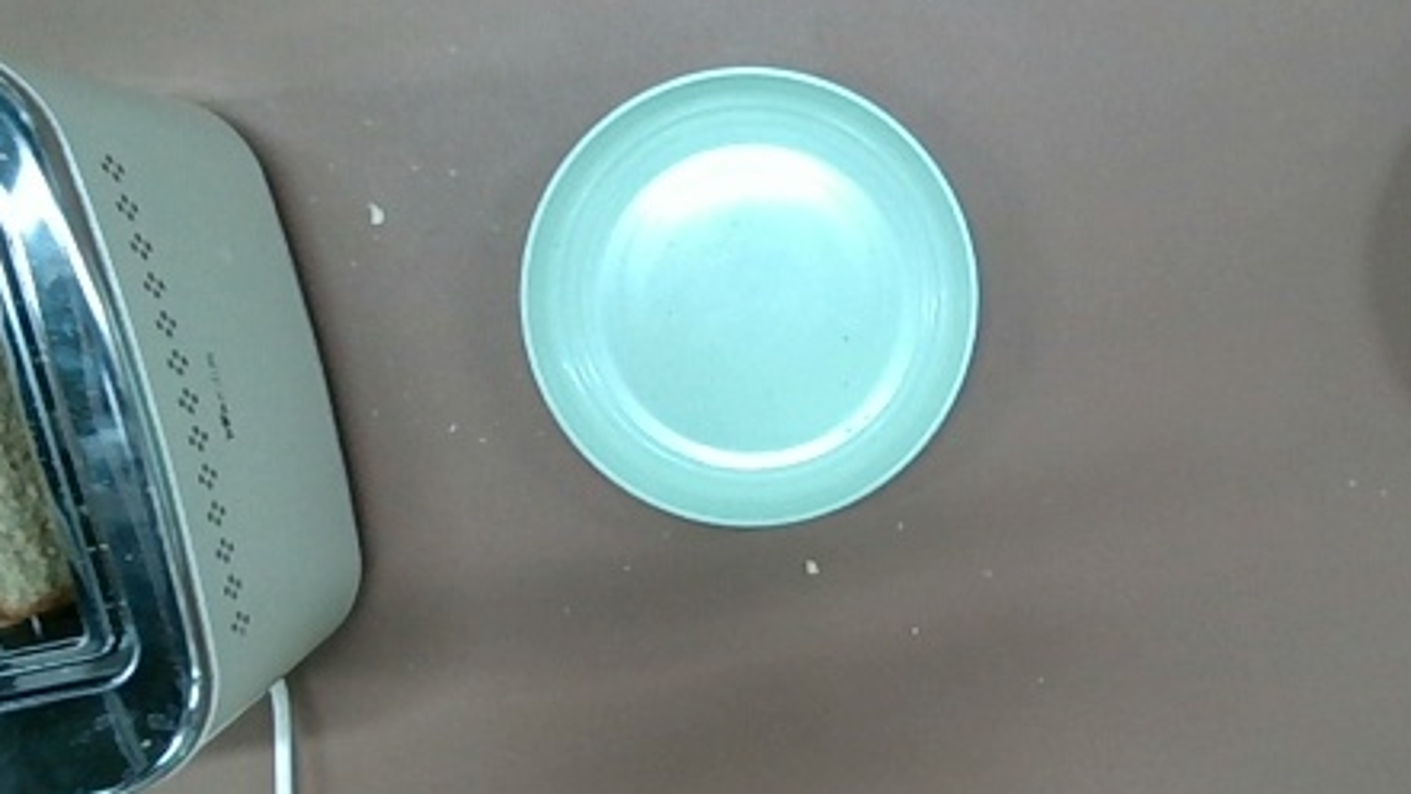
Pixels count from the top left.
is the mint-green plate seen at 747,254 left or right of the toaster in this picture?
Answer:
right
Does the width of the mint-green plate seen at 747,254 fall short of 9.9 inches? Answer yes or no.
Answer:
Yes.
